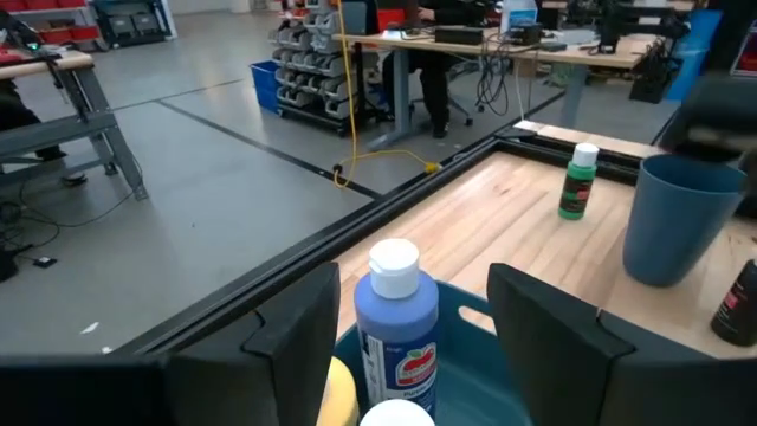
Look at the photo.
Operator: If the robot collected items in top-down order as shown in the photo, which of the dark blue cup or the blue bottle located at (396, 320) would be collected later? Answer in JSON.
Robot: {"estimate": "the blue bottle"}
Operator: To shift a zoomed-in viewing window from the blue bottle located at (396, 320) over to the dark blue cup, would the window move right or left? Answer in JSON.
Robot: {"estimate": "right"}
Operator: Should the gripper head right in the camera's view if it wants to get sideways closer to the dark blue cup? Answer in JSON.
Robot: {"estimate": "yes"}
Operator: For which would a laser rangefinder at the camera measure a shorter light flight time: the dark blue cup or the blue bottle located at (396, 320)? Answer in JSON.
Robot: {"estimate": "the blue bottle"}
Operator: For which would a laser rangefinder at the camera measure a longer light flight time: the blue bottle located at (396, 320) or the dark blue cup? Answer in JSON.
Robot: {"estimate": "the dark blue cup"}
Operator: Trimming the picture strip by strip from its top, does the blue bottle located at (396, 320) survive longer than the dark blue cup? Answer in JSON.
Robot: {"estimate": "yes"}
